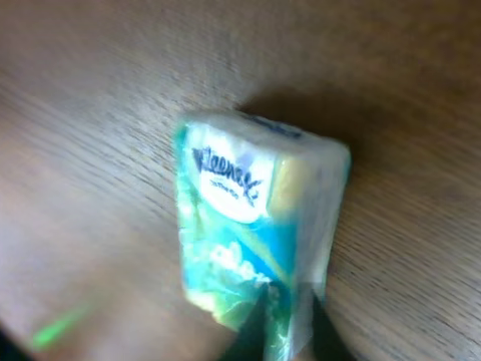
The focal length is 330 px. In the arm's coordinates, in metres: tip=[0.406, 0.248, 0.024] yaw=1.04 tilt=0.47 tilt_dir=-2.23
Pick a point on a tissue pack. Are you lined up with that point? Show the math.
Tissue pack: pixel (255, 236)
Spot straight below the gripper: (285, 298)
Gap right in the image ≈ -0.003 m
Gap up in the image ≈ 0.025 m
Image right, in the arm's axes = (cos(yaw), sin(yaw)) = (cos(1.04), sin(1.04)) = (0.506, 0.862)
Image up, in the arm's axes = (-sin(yaw), cos(yaw)) = (-0.862, 0.506)
Move = gap right · image right + gap up · image up = -0.003 · (0.506, 0.862) + 0.025 · (-0.862, 0.506) = (-0.023, 0.010) m
New position = tip + move = (0.406, 0.248) + (-0.023, 0.010) = (0.383, 0.258) m
Length of the move = √((-0.023)² + 0.010²) = 0.025 m
Lined up (within 0.02 m)? 0.025 ≥ 0.02, so no
